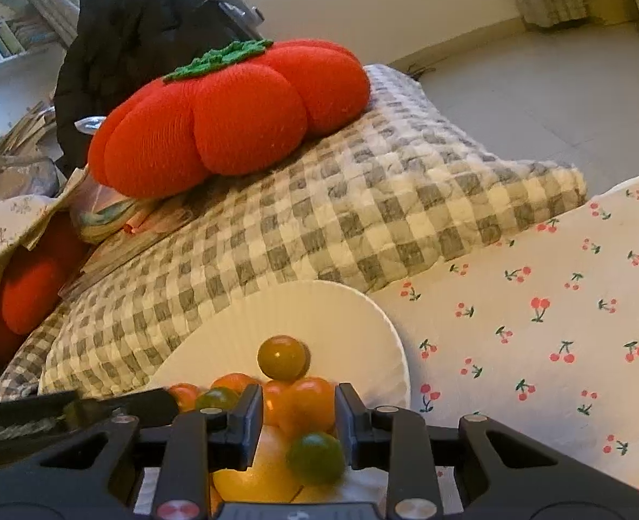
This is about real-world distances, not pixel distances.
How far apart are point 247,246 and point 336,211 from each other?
0.259ft

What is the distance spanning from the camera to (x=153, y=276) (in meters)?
0.373

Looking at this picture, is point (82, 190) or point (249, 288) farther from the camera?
point (82, 190)

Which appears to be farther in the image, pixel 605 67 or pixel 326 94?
pixel 605 67

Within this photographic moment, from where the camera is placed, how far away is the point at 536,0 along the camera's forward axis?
4.758 ft

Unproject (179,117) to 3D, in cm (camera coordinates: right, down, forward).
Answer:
(-13.7, -14.5, 36.9)

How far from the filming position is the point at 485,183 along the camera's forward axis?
0.268m

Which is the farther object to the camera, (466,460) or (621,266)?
(621,266)

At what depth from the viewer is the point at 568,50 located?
1.356 meters

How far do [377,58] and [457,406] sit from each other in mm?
2130

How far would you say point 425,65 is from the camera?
193.9cm

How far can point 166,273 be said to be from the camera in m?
0.361

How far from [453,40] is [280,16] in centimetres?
91.5

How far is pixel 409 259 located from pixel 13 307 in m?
0.583

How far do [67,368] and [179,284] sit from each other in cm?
17.7

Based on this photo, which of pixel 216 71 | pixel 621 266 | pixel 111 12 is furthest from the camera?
pixel 111 12

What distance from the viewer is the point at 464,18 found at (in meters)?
1.763

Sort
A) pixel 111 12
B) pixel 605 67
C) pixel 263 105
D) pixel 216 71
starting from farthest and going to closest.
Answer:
1. pixel 605 67
2. pixel 111 12
3. pixel 216 71
4. pixel 263 105

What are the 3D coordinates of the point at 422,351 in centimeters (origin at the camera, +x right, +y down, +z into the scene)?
(6.4, 5.5, 23.8)

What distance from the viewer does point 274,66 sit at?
38.6cm

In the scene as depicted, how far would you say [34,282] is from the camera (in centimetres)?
51.5

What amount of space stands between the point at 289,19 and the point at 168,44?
1232 mm

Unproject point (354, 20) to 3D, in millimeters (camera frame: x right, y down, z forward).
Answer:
(200, -1261, 1845)
